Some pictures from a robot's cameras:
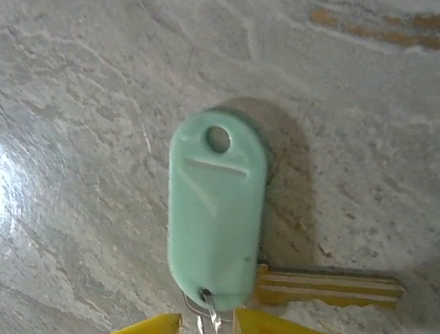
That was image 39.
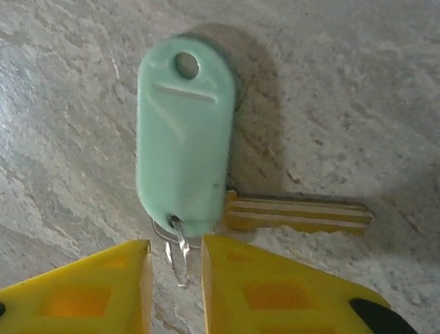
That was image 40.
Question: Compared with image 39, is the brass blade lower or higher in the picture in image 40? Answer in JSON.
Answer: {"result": "higher"}

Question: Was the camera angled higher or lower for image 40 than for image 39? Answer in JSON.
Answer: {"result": "lower"}

